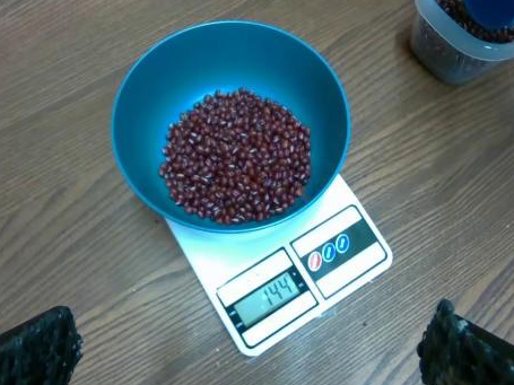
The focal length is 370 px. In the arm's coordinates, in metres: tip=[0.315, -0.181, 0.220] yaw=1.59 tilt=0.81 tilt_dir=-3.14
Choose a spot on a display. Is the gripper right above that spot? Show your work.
Display: at (264, 299)
Spot straight below the gripper: (252, 332)
Error right in the image ≈ 0.010 m
Error up in the image ≈ 0.026 m
Image right, in the arm's axes = (cos(yaw), sin(yaw)) = (cos(1.59), sin(1.59)) = (-0.019, 1.000)
Image up, in the arm's axes = (-sin(yaw), cos(yaw)) = (-1.000, -0.019)
Move = error right * image right + error up * image up = 0.010 * (-0.019, 1.000) + 0.026 * (-1.000, -0.019) = (-0.026, 0.010) m
Goal = tip + move = (0.315, -0.181) + (-0.026, 0.010) = (0.289, -0.171) m
Distance to move = sqrt((-0.026)^2 + 0.010^2) = 0.028 m
Lined up (within 0.02 m)? 0.028 >= 0.02, so no
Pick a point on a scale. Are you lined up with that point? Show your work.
Scale: at (277, 271)
Spot straight below the gripper: (252, 332)
Error right in the image ≈ 0.021 m
Error up in the image ≈ 0.049 m
Image right, in the arm's axes = (cos(yaw), sin(yaw)) = (cos(1.59), sin(1.59)) = (-0.019, 1.000)
Image up, in the arm's axes = (-sin(yaw), cos(yaw)) = (-1.000, -0.019)
Move = error right * image right + error up * image up = 0.021 * (-0.019, 1.000) + 0.049 * (-1.000, -0.019) = (-0.049, 0.020) m
Goal = tip + move = (0.315, -0.181) + (-0.049, 0.020) = (0.266, -0.161) m
Distance to move = sqrt((-0.049)^2 + 0.020^2) = 0.053 m
Lined up (within 0.02 m)? 0.053 >= 0.02, so no
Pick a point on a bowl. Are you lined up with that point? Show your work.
Bowl: at (225, 55)
Spot straight below the gripper: (252, 332)
Error right in the image ≈ -0.025 m
Error up in the image ≈ 0.219 m
Image right, in the arm's axes = (cos(yaw), sin(yaw)) = (cos(1.59), sin(1.59)) = (-0.019, 1.000)
Image up, in the arm's axes = (-sin(yaw), cos(yaw)) = (-1.000, -0.019)
Move = error right * image right + error up * image up = -0.025 * (-0.019, 1.000) + 0.219 * (-1.000, -0.019) = (-0.219, -0.029) m
Goal = tip + move = (0.315, -0.181) + (-0.219, -0.029) = (0.096, -0.210) m
Distance to move = sqrt((-0.219)^2 + (-0.029)^2) = 0.221 m
Lined up (within 0.02 m)? 0.221 >= 0.02, so no
